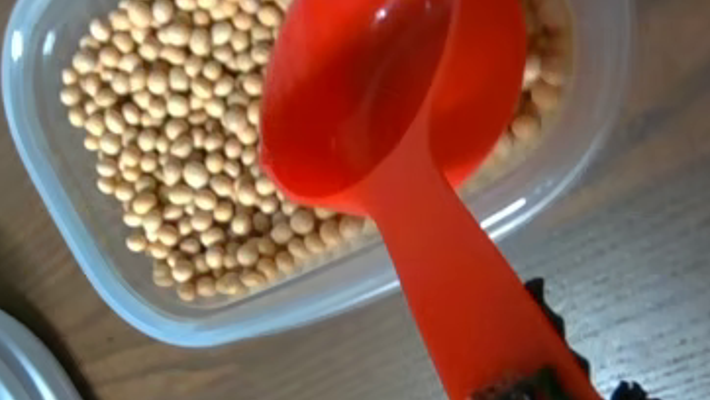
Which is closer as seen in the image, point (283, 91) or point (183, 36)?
point (283, 91)

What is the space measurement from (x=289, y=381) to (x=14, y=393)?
142mm

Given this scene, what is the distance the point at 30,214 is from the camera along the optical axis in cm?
30.0

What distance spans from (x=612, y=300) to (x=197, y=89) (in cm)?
14.2

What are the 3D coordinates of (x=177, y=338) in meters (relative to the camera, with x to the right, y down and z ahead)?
(-0.052, 0.040, 0.179)

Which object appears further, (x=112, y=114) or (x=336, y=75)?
(x=112, y=114)

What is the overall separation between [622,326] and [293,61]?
0.427 ft

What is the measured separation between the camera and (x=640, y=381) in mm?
208

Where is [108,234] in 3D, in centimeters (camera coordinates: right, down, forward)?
(-7.7, 1.1, 19.2)

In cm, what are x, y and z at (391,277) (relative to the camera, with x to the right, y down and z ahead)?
(0.8, 1.9, 15.9)

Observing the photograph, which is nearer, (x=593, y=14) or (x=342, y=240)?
(x=593, y=14)

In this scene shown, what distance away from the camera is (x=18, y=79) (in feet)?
0.59

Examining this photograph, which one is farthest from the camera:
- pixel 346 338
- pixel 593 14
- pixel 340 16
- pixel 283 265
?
pixel 346 338

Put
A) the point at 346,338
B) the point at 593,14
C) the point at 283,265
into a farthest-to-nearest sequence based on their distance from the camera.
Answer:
1. the point at 346,338
2. the point at 283,265
3. the point at 593,14

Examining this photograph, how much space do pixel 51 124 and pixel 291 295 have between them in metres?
0.09

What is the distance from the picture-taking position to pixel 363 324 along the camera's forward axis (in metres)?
0.24

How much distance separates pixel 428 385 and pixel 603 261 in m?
0.08

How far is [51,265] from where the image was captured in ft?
0.99

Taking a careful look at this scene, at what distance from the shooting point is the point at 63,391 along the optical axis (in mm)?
301

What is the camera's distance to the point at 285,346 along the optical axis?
10.18 inches

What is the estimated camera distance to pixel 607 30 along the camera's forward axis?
0.12 meters

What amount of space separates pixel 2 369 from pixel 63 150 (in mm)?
162

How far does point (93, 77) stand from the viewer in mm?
191
